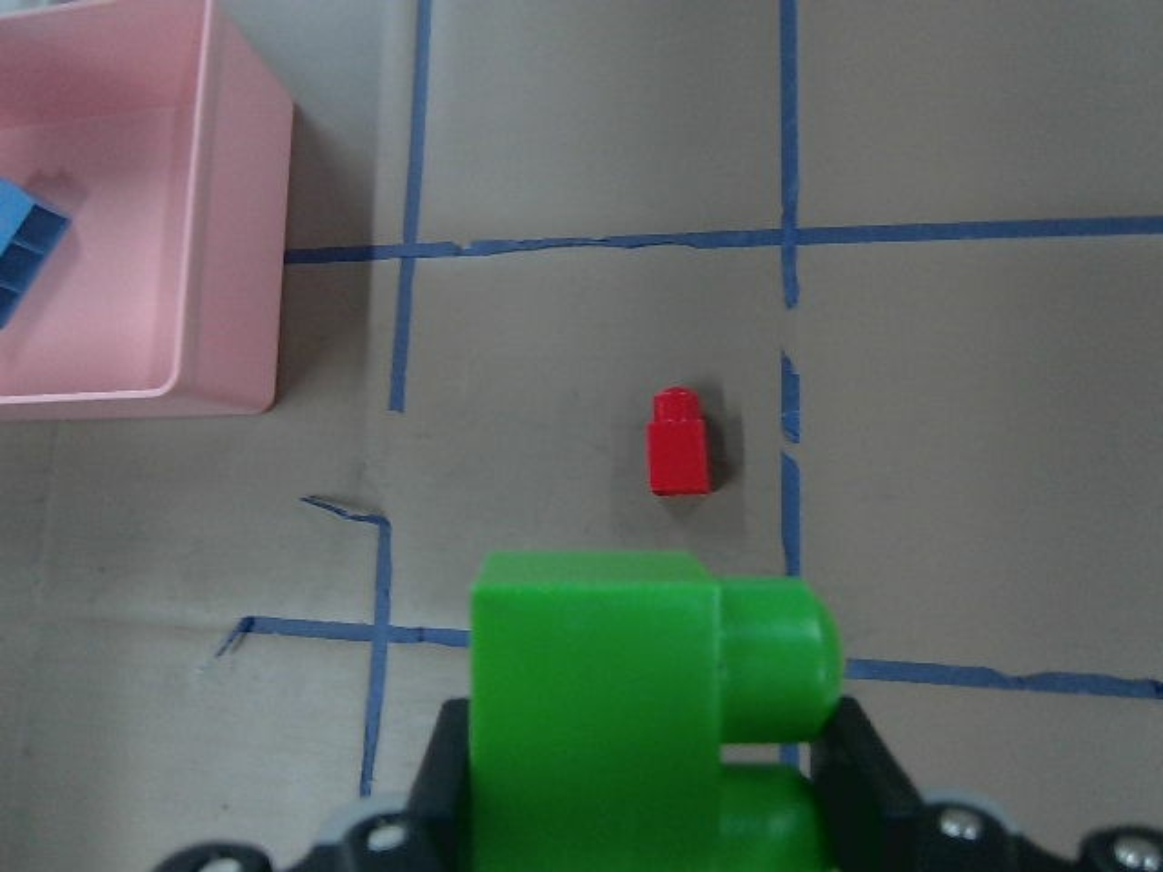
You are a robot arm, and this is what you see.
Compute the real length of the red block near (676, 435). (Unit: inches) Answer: 2.4 in
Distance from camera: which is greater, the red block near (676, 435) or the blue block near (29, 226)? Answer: the blue block
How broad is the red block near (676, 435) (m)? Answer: 0.031 m
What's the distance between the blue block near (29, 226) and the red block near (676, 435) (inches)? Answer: 18.3 in
